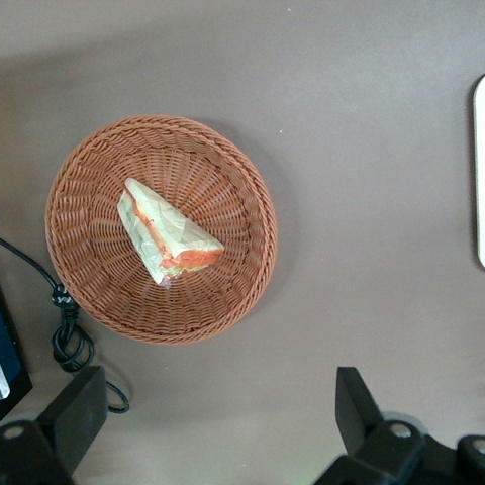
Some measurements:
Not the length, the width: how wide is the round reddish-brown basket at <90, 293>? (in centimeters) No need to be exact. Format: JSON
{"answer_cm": 29}

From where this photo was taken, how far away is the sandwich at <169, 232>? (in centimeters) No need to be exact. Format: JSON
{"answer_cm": 44}

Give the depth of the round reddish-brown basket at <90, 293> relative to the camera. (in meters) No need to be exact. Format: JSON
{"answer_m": 0.52}

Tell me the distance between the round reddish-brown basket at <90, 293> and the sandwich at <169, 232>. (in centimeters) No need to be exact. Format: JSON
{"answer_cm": 17}

